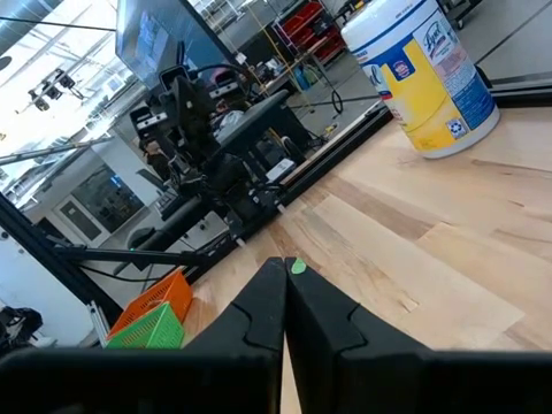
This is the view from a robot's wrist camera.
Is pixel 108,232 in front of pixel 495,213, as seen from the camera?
No.

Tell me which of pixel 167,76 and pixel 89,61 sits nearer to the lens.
Pixel 167,76.

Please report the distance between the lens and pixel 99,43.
4.42 meters.

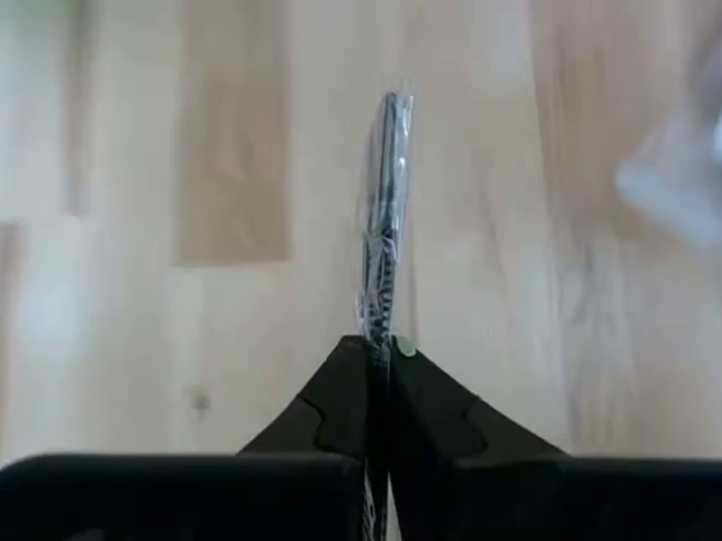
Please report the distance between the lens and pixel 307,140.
0.18 meters.

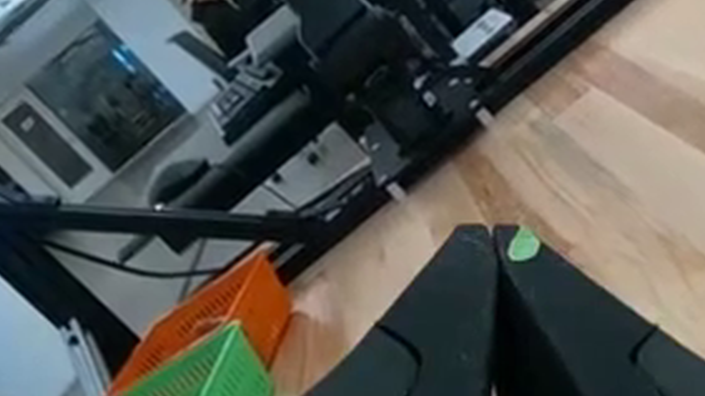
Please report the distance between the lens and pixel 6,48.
4.87 meters.

